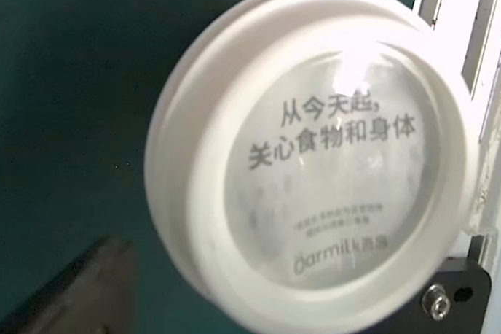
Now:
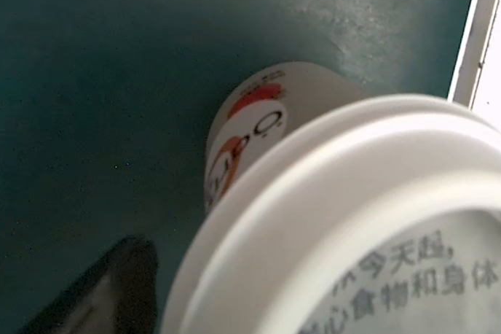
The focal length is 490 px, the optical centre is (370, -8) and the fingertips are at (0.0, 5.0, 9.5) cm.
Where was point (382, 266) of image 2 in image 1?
[321, 111]
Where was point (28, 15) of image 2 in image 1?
out of view
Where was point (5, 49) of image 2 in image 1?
out of view
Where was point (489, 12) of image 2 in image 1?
out of view
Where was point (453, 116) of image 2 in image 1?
out of view
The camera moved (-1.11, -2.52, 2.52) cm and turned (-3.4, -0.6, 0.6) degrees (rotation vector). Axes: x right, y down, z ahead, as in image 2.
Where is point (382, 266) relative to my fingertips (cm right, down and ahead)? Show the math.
Same point in image 1: (321, 111)
Lens distortion: small
Without the rotation = (321, 111) rotated by (3.4, 0.6, -0.6) degrees = (328, 81)
Parallax in y = 81 − 266 = -185 px
Pixels from centre = 81 − (-8) = 89 px
Depth = (focal length × move down − pixels from centre × move ahead) ÷ parallax = (490 × (-2.52) − 89 × 2.52) ÷ (-185) = (-1234.8 − 224.28) ÷ (-185) = -1459.08 ÷ (-185) = 7.9 cm
Right of the camera ≈ 0.2 cm
Down from the camera ≈ 4.1 cm
Offset = (right, down, depth) − fingertips = (0.2, 4.1, 7.9) − (0.0, 5.0, 9.5) = (0.2, -0.9, -1.6) cm
Between the fingers? maybe
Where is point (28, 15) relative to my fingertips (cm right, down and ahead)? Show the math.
Same point in image 1: out of view, so can't triangulate
Depth by eye ≈ 10.9 cm
Right of the camera = (x − centre x) × depth ÷ focal length = (28 − 370) × 10.9 ÷ 490 = -7.6 cm
Down from the camera = (y − centre y) × depth ÷ focal length = (15 − (-8)) × 10.9 ÷ 490 = 0.5 cm
Offset = (right, down, depth) − fingertips = (-7.6, 0.5, 10.9) − (0.0, 5.0, 9.5) = (-7.6, -4.5, 1.4) cm
Between the fingers? no
